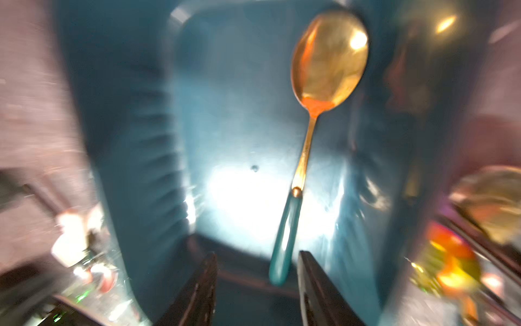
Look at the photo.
With the gripper as reference, the teal spoon handle near (286, 234) sits to the right.
The estimated depth of the teal spoon handle near (286, 234) from the camera is 16 cm.
